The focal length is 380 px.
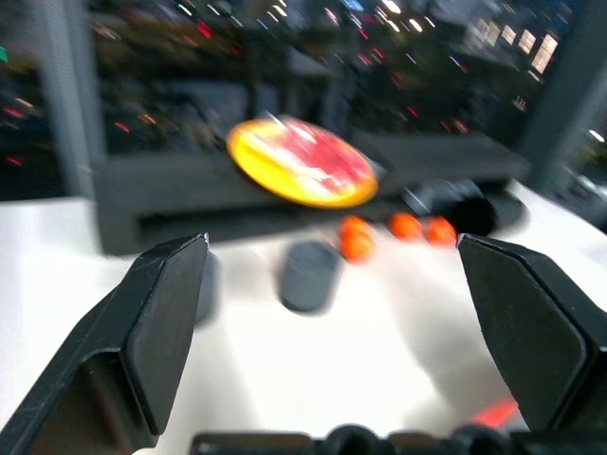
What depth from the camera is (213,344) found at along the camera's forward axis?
350 millimetres

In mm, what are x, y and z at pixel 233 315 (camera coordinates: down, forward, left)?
(89, 382, 71)

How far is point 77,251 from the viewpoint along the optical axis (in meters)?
0.422

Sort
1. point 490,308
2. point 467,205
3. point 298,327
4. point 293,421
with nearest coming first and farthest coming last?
point 490,308 → point 293,421 → point 298,327 → point 467,205

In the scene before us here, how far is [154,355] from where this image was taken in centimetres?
6.7

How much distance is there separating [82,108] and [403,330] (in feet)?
1.948

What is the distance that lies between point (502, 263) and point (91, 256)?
438mm

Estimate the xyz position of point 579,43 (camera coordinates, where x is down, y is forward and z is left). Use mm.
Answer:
(-459, 918, -684)

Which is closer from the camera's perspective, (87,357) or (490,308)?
(87,357)

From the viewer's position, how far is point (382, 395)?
33.0 cm

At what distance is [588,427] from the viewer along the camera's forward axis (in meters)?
0.062

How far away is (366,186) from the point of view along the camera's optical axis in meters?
0.454

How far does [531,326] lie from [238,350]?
1.019 ft

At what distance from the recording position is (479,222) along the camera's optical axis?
1.750 feet

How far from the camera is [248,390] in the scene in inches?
12.48

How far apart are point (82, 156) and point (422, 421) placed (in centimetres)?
63.9

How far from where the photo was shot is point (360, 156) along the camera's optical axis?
18.47 inches

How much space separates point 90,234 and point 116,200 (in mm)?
103

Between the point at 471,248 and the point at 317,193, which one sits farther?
the point at 317,193

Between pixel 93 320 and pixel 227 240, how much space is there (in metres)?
0.394

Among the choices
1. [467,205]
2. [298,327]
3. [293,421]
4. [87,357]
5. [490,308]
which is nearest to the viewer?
[87,357]

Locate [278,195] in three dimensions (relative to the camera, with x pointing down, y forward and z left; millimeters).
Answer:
(-38, 441, 30)

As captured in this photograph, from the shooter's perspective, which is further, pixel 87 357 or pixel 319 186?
pixel 319 186
